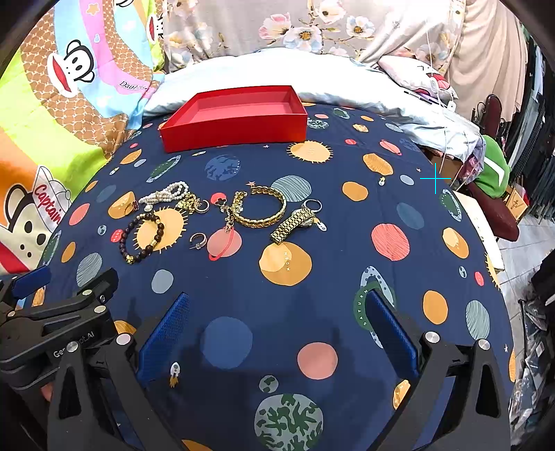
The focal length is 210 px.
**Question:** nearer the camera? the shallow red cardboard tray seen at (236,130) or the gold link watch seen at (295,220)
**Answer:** The gold link watch is closest.

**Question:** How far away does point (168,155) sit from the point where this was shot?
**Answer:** Its depth is about 31.5 centimetres.

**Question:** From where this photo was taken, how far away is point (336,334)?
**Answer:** About 15.0 centimetres.

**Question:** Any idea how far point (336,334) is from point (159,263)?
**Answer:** Just about 17.4 centimetres.

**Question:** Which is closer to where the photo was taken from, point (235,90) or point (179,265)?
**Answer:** Pretty sure it's point (179,265).

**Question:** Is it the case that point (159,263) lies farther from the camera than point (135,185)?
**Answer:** No.

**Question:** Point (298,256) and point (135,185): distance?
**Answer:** Roughly 26.3 centimetres in a straight line.

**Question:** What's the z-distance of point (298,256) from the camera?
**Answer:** The depth is 19.6 centimetres.

